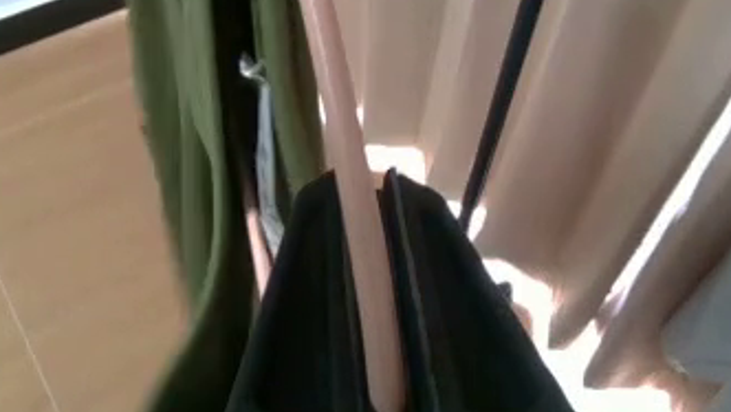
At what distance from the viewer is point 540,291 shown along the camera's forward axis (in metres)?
1.232

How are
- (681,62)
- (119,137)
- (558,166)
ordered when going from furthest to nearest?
(119,137)
(558,166)
(681,62)

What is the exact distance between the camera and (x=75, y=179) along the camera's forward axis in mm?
1443

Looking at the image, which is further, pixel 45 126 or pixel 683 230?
pixel 45 126

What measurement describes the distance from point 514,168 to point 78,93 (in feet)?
3.313

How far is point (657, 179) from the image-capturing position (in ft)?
3.016

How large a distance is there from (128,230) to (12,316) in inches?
10.41

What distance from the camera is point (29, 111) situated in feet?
5.102

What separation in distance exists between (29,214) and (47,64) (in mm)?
446

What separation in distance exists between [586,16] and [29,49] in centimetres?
134.9

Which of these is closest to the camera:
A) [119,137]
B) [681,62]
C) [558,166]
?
[681,62]

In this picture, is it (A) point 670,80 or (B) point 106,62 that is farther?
(B) point 106,62

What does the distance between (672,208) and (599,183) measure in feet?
0.392

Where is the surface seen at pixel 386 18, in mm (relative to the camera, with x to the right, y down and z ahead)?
(33, -299, 1156)

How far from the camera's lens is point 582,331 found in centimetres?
121.7

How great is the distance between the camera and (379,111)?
1339 millimetres

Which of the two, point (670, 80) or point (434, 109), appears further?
point (434, 109)

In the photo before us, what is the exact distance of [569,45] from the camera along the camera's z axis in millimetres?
925

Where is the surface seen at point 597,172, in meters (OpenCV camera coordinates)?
(0.313, -0.043, 0.986)

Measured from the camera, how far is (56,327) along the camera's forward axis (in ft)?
4.071

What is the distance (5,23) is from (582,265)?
145.0cm

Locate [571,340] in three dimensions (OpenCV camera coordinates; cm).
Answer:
(34.6, 22.8, 122.1)

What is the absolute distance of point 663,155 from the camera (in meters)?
0.887
